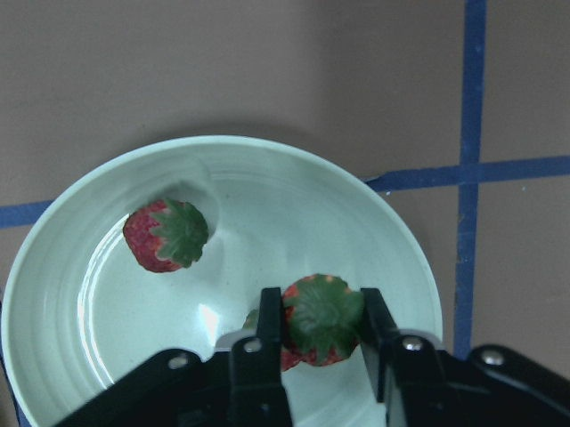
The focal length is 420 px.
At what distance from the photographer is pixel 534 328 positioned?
228 millimetres

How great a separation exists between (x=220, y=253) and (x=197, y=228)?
0.028 meters

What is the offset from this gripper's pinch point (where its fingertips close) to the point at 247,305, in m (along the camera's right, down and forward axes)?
(-0.034, 0.008, 0.047)

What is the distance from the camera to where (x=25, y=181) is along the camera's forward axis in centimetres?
19.0

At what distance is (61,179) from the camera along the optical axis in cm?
19.1

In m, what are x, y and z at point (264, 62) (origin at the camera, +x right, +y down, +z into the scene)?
(-0.012, -0.066, 0.184)

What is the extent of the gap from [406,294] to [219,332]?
0.094 meters

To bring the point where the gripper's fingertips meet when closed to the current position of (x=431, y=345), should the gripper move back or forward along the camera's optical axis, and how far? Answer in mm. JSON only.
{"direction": "back", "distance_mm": 50}

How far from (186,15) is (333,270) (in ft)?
0.434

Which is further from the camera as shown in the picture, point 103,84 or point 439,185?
point 439,185

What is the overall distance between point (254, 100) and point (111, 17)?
0.068 m

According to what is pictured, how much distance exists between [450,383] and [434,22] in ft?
0.511

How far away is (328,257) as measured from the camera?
0.200 m

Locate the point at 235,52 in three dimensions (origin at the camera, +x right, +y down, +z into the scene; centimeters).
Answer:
(-2.5, -7.0, 18.2)

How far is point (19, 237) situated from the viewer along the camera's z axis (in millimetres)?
197

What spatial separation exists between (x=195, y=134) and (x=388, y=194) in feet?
0.313

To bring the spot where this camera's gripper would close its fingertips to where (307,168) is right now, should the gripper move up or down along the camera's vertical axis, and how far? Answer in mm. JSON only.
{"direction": "up", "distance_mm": 57}

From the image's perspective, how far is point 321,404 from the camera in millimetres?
222

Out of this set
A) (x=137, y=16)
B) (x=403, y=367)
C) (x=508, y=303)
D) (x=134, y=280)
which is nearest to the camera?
(x=403, y=367)

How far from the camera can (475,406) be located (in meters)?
0.096

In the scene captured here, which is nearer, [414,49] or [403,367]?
[403,367]

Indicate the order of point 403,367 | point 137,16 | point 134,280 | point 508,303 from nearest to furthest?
point 403,367, point 137,16, point 134,280, point 508,303

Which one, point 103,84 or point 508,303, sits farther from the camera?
point 508,303

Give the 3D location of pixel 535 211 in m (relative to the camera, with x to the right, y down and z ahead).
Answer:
(0.123, 0.000, 0.210)

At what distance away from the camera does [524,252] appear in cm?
21.6

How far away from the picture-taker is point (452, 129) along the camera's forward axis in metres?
0.196

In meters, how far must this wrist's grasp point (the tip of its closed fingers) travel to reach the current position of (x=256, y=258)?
0.052
